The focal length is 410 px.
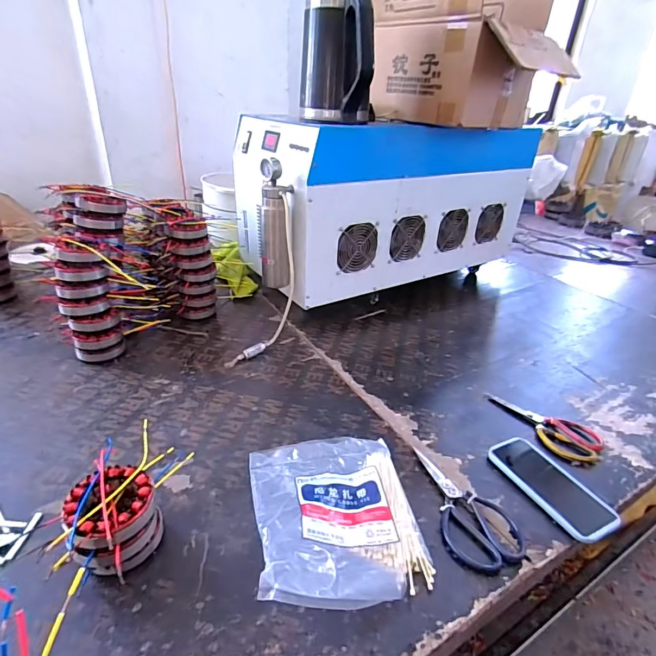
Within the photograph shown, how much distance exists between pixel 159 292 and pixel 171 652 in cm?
70.1

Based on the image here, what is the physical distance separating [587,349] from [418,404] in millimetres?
513

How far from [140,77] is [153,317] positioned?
88.2 cm

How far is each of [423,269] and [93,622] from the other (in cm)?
98.0

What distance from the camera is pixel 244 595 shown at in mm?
448

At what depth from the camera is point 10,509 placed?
0.521 meters

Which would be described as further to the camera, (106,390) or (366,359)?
(366,359)

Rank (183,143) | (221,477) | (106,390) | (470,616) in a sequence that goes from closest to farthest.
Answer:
(470,616) → (221,477) → (106,390) → (183,143)

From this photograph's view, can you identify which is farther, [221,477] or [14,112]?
[14,112]

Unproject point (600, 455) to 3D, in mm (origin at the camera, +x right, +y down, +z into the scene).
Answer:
(432, 202, 657)

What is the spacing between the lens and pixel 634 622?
3.142ft

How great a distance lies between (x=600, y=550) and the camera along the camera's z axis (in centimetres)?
97.9

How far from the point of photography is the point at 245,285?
1.072 meters

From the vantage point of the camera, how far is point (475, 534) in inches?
20.40

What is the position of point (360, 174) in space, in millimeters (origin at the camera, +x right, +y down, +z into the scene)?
(70, -329, 887)

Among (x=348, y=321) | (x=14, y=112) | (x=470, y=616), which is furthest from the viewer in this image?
(x=14, y=112)

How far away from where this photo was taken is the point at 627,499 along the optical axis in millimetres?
585

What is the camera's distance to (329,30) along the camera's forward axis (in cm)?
77.6

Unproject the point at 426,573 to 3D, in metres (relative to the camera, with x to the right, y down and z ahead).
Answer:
(0.112, 0.280, 0.472)

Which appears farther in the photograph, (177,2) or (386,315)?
(177,2)

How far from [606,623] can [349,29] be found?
4.523ft

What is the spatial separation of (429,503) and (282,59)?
1591 millimetres

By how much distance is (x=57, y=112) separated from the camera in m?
1.828
